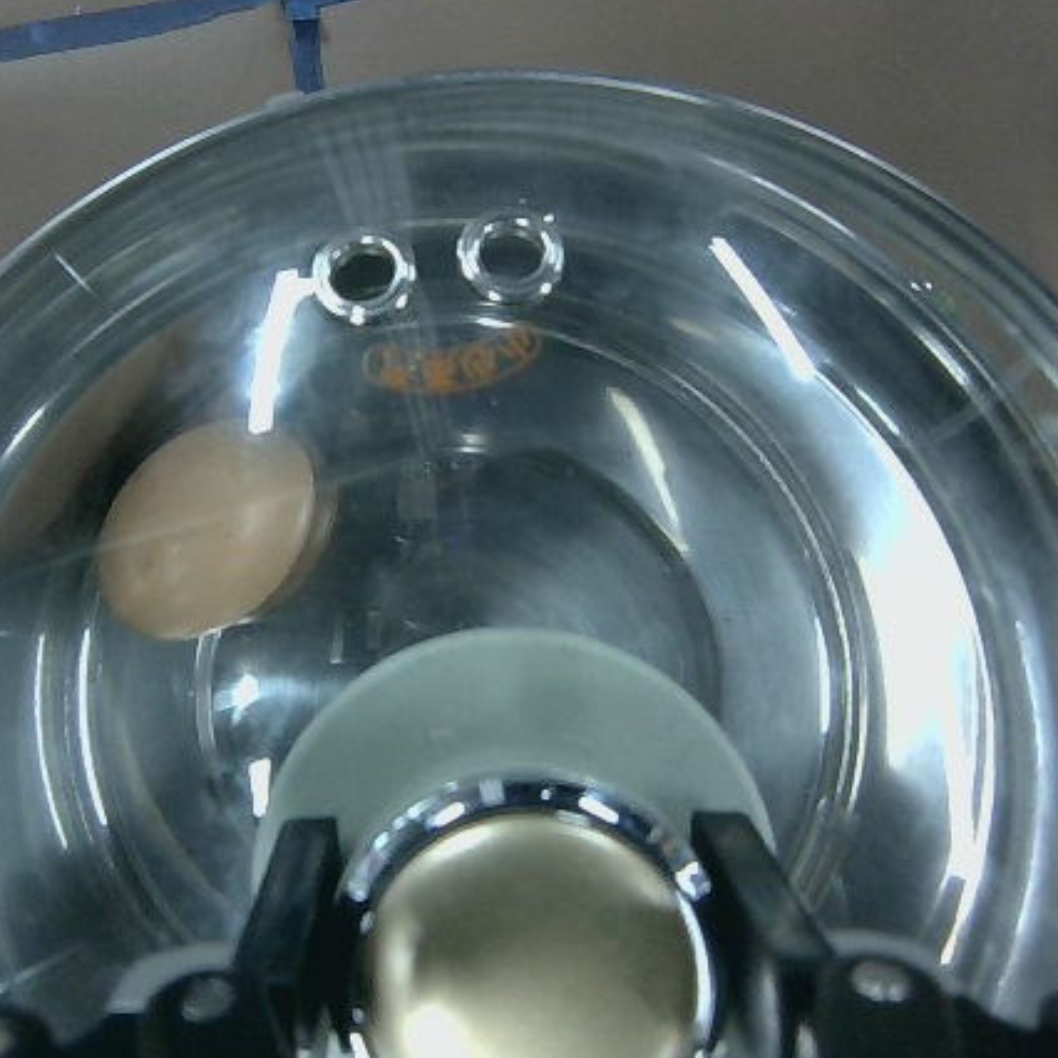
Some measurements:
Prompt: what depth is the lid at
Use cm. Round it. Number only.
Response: 24

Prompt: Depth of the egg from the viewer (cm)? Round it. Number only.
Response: 26

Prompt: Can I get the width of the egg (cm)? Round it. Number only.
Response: 6

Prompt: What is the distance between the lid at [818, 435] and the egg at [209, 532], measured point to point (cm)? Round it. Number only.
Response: 13

